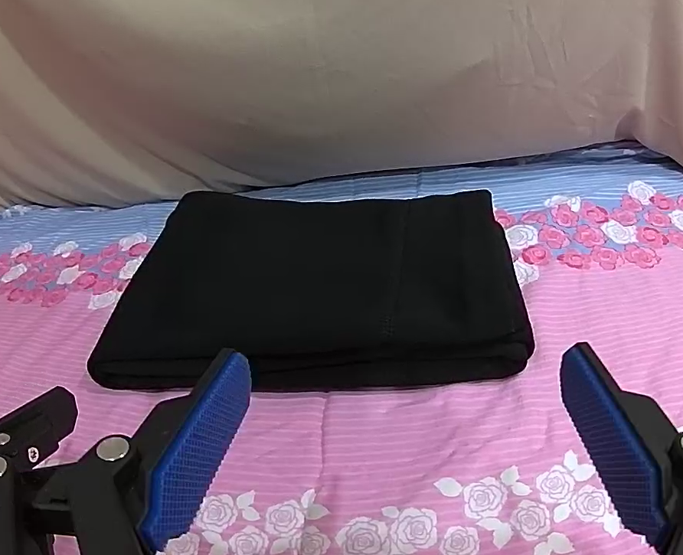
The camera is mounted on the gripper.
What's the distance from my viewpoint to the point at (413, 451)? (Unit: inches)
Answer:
9.8in from the camera.
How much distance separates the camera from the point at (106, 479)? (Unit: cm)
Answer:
About 7.3cm from the camera.
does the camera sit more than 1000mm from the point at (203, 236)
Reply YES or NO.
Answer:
NO
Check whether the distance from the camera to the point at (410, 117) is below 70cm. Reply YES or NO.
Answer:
YES
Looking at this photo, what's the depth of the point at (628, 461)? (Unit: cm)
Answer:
Estimated at 7.3cm.
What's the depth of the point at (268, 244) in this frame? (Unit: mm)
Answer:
It's roughly 409mm from the lens.
